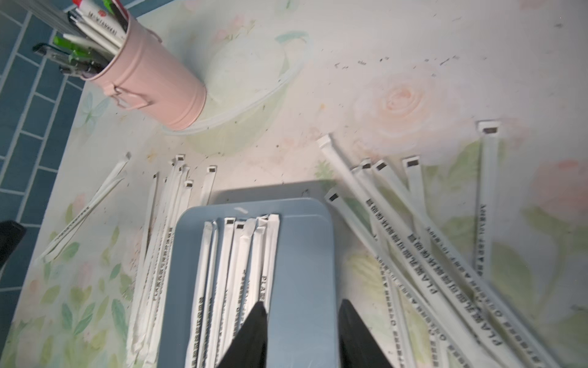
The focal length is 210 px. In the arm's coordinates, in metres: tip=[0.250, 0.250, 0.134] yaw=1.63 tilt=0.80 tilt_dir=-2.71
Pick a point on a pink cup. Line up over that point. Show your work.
Pink cup: pixel (149, 83)
Where the gripper would land: (342, 278)
Gap right in the image ≈ -0.222 m
Gap up in the image ≈ 0.219 m
Image right, in the arm's axes = (cos(yaw), sin(yaw)) = (cos(1.63), sin(1.63)) = (-0.059, 0.998)
Image up, in the arm's axes = (-sin(yaw), cos(yaw)) = (-0.998, -0.059)
Move = gap right × image right + gap up × image up = -0.222 × (-0.059, 0.998) + 0.219 × (-0.998, -0.059) = (-0.205, -0.234) m
New position = tip + move = (0.250, 0.250) + (-0.205, -0.234) = (0.045, 0.016) m
Distance to move = √((-0.205)² + (-0.234)²) = 0.311 m
Lined up before moving (within 0.02 m)? 0.311 ≥ 0.02, so no
